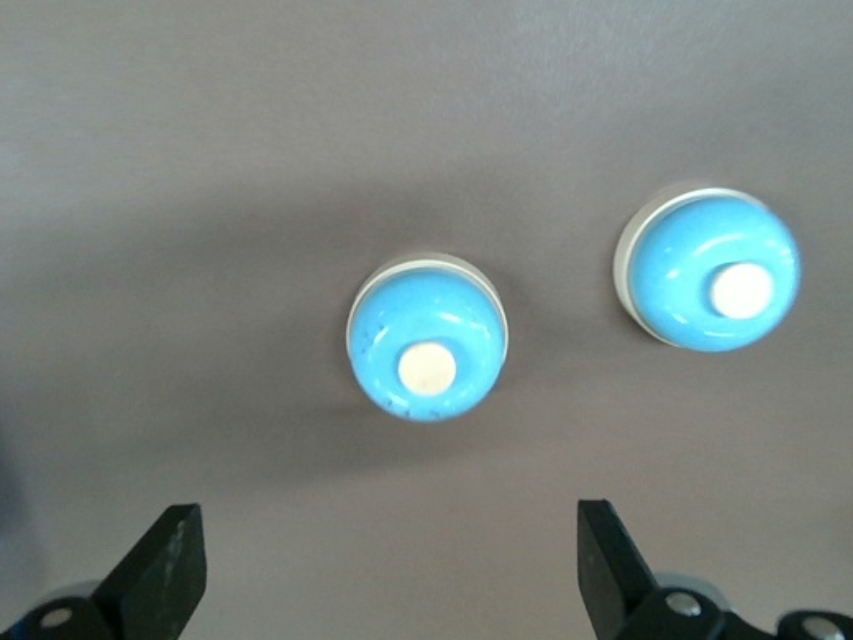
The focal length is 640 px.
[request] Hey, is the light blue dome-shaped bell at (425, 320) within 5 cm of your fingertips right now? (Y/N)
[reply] N
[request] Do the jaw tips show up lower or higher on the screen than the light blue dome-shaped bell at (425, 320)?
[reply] lower
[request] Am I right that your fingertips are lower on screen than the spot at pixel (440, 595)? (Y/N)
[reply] N
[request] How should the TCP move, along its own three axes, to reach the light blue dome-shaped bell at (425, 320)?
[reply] 0.9 cm to the right; 4.0 cm up; 5.5 cm forward
